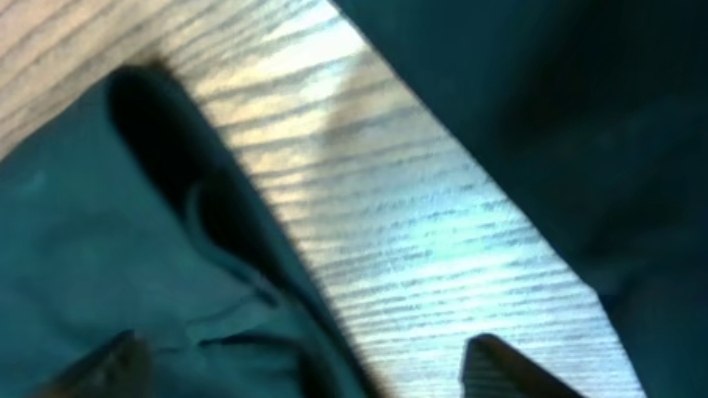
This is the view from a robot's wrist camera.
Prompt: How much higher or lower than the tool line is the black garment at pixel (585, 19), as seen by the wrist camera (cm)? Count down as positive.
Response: -6

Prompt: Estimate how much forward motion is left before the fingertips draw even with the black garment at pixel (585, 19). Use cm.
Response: 3

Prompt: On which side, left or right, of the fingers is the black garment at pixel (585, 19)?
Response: right

